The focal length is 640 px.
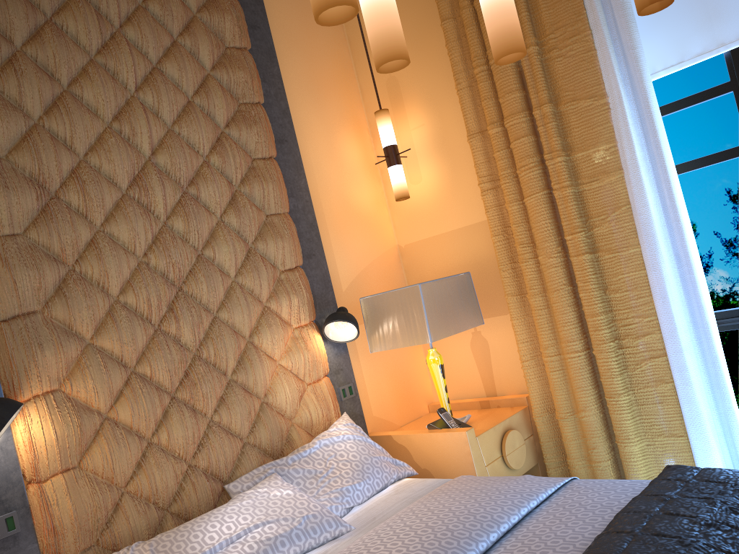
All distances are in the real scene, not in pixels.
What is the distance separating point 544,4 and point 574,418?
2020 millimetres

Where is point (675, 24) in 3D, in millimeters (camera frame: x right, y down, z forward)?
(1452, -1262, 3040)

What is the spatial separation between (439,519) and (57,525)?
1.33 m

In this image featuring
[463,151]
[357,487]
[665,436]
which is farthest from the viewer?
[463,151]

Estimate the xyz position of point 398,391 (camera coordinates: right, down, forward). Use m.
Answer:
(0.17, 0.60, 3.80)

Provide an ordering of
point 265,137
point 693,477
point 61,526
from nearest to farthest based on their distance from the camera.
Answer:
point 693,477
point 61,526
point 265,137

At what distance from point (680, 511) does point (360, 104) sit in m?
3.02

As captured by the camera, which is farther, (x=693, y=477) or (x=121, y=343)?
(x=121, y=343)

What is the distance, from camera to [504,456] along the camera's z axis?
3.22 meters

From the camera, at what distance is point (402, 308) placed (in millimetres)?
3214

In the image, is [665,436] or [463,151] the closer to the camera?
[665,436]

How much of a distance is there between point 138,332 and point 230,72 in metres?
1.42

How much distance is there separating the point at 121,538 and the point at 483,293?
224 centimetres

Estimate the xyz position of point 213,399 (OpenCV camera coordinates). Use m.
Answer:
(-0.68, 0.48, 2.79)

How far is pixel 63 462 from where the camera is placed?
2.30 metres

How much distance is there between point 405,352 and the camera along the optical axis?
3.92 m

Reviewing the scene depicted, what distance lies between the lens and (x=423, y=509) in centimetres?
235

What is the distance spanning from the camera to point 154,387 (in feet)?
8.57

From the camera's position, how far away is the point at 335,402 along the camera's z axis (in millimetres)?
3304

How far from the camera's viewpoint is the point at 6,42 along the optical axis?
8.00 ft

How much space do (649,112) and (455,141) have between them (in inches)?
43.7

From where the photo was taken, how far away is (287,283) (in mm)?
3222
